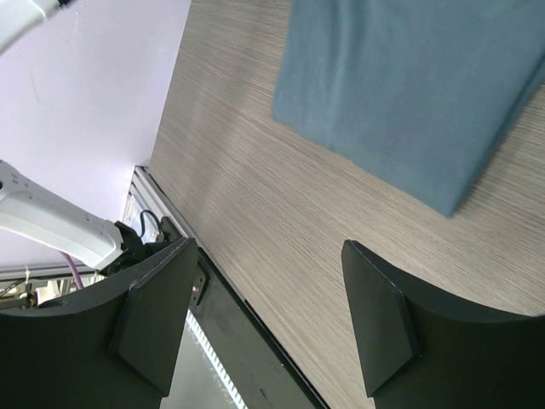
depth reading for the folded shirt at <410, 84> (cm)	31
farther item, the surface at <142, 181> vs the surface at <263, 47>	surface at <142, 181>
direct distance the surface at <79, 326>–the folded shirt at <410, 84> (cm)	33
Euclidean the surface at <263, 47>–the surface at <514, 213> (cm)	38
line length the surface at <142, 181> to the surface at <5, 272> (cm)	36
